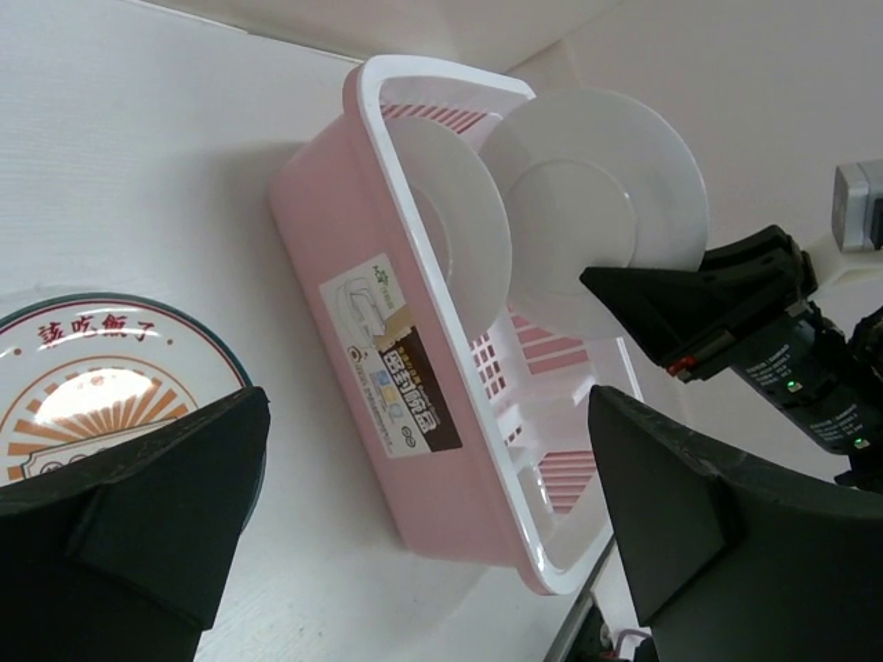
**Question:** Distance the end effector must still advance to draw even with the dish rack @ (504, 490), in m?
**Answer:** Roughly 0.071 metres.

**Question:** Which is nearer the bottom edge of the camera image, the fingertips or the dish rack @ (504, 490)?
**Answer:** The dish rack @ (504, 490) is nearer the bottom of the camera image than the fingertips.

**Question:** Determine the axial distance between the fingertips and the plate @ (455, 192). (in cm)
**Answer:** 23.1 centimetres ahead.

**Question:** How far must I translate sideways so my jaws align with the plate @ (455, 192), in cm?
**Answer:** About 1.4 centimetres right, I think.

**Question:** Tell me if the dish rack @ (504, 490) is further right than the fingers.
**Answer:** Yes.

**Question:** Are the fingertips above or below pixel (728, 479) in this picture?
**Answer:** In the picture, the fingertips are above pixel (728, 479).

